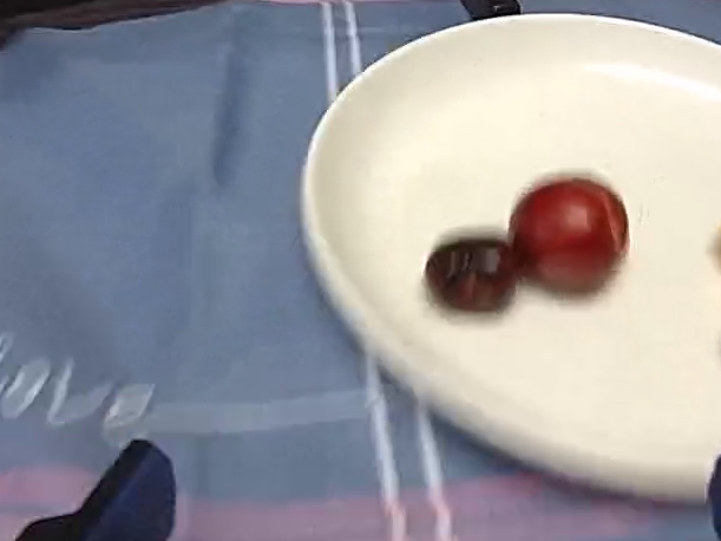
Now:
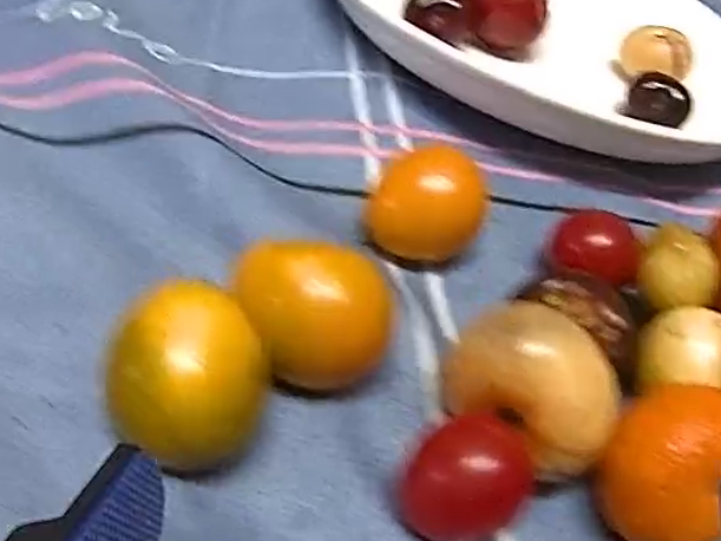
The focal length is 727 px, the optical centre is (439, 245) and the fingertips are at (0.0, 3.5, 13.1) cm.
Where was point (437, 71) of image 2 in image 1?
[478, 421]
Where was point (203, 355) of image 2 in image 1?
out of view
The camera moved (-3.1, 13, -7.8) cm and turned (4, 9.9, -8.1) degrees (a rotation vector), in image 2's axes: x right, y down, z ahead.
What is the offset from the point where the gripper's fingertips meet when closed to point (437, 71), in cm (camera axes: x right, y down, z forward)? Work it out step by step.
In image 1: (478, 421)
Lens distortion: small
Corrected for the turn = (478, 421) rotated by (-4, -9.9, 8.1) degrees = (322, 472)
Parallax in y = 472 − 71 = 401 px
Pixels from centre = 472 − 245 = 227 px
Depth = (focal length × move down − pixels from centre × move ahead) ÷ parallax = (727 × 13 − 227 × (-7.8)) ÷ 401 = (9451 − (-1770.6)) ÷ 401 = 11221.6 ÷ 401 = 28.0 cm
Right of the camera = (x − centre x) × depth ÷ focal length = (437 − 439) × 28.0 ÷ 727 = -0.1 cm
Down from the camera = (y − centre y) × depth ÷ focal length = (71 − 245) × 28.0 ÷ 727 = -6.7 cm
From the fingertips = (right, down, depth) − fingertips = (-0.1, -6.7, 28.0) − (0.0, 3.5, 13.1) = (-0.1, -10.2, 14.9) cm
Would the fingertips close on that exact spot? no
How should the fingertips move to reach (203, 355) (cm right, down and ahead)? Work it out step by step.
In image 1: out of view, so can't triangulate
Estimated depth ≈ 14.4 cm
Right of the camera ≈ -4.9 cm
Down from the camera ≈ 2.3 cm
From the fingertips = (right, down, depth) − fingertips = (-4.9, 2.3, 14.4) − (0.0, 3.5, 13.1) = (-4.9, -1.2, 1.3) cm
Would the fingertips close on that exact spot? no
